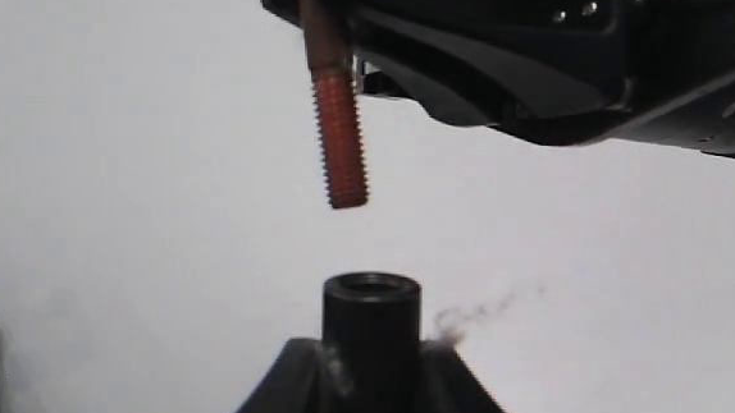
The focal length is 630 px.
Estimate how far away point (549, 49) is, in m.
0.14
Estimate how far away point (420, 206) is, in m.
0.74
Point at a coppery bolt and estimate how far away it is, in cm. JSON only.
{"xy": [342, 142], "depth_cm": 12.6}
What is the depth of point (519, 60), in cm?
14.1
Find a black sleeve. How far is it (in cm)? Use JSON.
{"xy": [373, 316], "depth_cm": 10.1}
